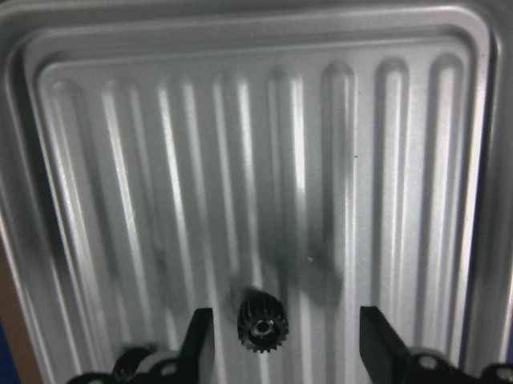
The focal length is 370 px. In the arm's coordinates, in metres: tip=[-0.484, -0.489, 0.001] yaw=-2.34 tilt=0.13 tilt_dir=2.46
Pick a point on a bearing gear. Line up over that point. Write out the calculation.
Bearing gear: pixel (263, 325)
Where the gripper would land: (286, 328)
Gap right in the image ≈ -0.010 m
Gap up in the image ≈ 0.003 m
Image right, in the arm's axes = (cos(yaw), sin(yaw)) = (cos(-2.34), sin(-2.34)) = (-0.696, -0.718)
Image up, in the arm's axes = (-sin(yaw), cos(yaw)) = (0.718, -0.696)
Move = gap right × image right + gap up × image up = -0.010 × (-0.696, -0.718) + 0.003 × (0.718, -0.696) = (0.009, 0.005) m
New position = tip + move = (-0.484, -0.489) + (0.009, 0.005) = (-0.475, -0.484) m
Length of the move = √(0.009² + 0.005²) = 0.010 m
Already lined up (within 0.02 m)? 0.010 < 0.02, so yes
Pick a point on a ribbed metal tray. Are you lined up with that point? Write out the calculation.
Ribbed metal tray: pixel (473, 47)
Where the gripper would land: (286, 328)
Gap right in the image ≈ 0.070 m
Gap up in the image ≈ 0.113 m
Image right, in the arm's axes = (cos(yaw), sin(yaw)) = (cos(-2.34), sin(-2.34)) = (-0.696, -0.718)
Image up, in the arm's axes = (-sin(yaw), cos(yaw)) = (0.718, -0.696)
Move = gap right × image right + gap up × image up = 0.070 × (-0.696, -0.718) + 0.113 × (0.718, -0.696) = (0.032, -0.129) m
New position = tip + move = (-0.484, -0.489) + (0.032, -0.129) = (-0.452, -0.618) m
Length of the move = √(0.032² + (-0.129)²) = 0.133 m
Lined up (within 0.02 m)? 0.133 ≥ 0.02, so no
